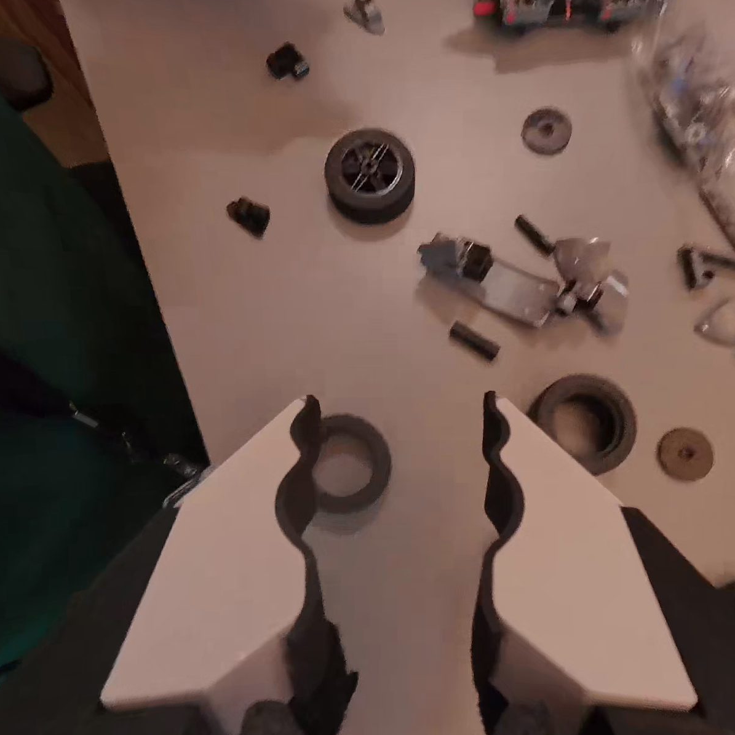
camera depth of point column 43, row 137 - 91.1 cm
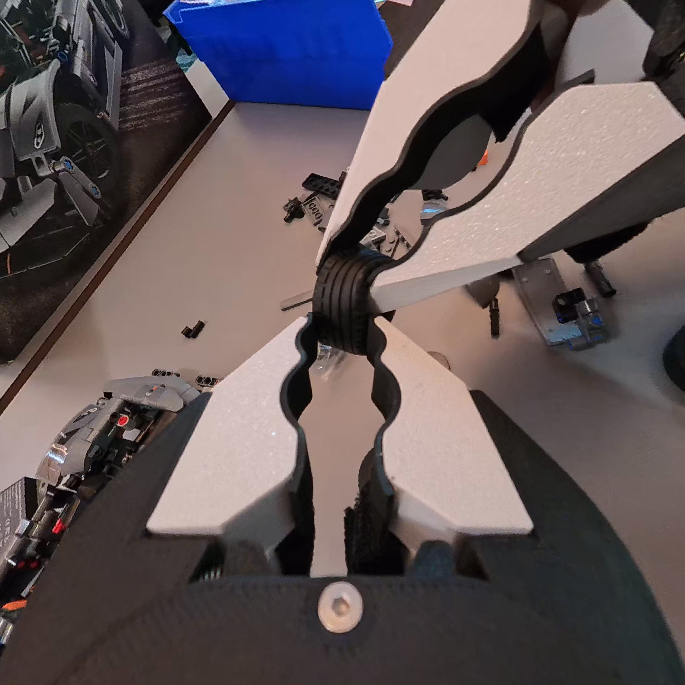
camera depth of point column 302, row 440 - 7.9 cm
